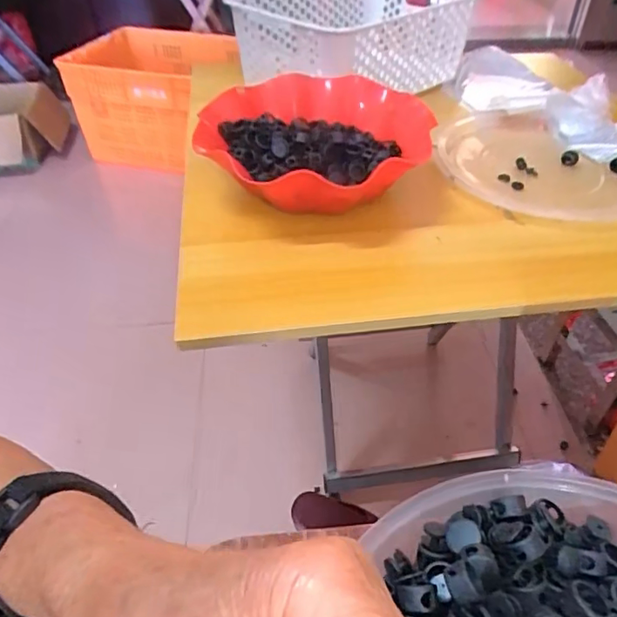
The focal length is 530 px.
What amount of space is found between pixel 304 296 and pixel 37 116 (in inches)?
60.04

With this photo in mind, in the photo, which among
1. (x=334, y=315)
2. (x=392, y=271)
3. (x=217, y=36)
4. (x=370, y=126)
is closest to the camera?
(x=334, y=315)

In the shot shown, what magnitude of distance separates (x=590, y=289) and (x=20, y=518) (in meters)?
0.426

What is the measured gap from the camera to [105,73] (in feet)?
4.663

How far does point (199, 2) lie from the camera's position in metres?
1.697

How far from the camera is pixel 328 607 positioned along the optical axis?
0.119 meters

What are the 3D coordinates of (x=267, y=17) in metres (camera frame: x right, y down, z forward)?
(-0.051, -0.370, 0.681)

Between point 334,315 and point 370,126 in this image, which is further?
point 370,126

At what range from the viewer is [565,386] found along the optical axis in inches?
42.85

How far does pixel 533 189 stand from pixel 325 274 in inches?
10.96

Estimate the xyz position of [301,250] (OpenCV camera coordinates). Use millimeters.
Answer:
(-6, -51, 470)

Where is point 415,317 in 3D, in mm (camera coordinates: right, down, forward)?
(84, 7, 413)

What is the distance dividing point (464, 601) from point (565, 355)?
1.011m

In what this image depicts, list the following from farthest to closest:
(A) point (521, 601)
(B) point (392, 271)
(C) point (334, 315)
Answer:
(B) point (392, 271) → (C) point (334, 315) → (A) point (521, 601)

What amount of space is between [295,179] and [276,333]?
0.434 feet

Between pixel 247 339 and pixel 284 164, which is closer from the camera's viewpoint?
pixel 247 339

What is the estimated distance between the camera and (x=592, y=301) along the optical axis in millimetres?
433

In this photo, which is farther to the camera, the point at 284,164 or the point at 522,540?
the point at 284,164

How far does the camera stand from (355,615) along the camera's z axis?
0.393 ft

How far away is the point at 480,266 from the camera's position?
0.460m

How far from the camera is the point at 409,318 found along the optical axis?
0.415 metres

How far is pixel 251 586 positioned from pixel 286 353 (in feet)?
3.354

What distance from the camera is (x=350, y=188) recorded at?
44.7cm
